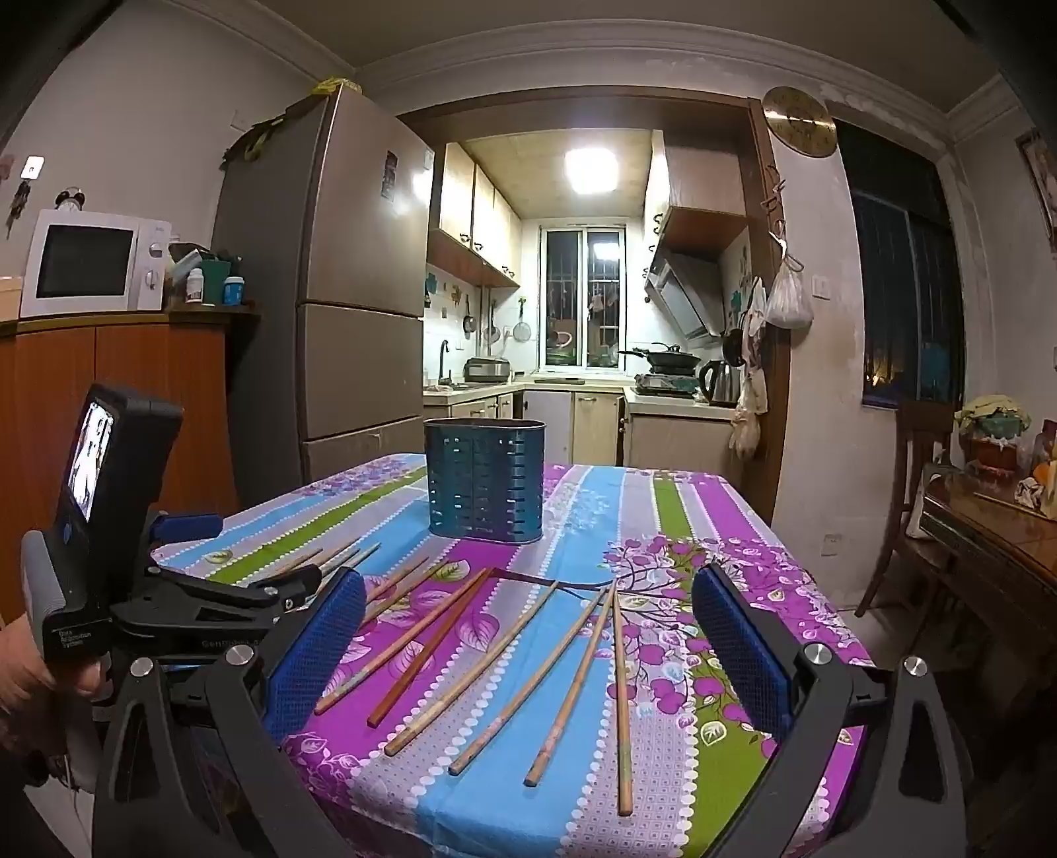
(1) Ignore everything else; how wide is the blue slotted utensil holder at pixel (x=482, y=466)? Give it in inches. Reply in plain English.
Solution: Roughly 5.5in.
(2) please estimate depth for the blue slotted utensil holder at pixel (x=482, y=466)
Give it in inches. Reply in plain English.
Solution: The blue slotted utensil holder at pixel (x=482, y=466) sits about 18.3in away.
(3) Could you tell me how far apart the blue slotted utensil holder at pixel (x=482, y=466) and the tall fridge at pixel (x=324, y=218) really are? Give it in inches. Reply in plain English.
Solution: The distance is about 33.4in.
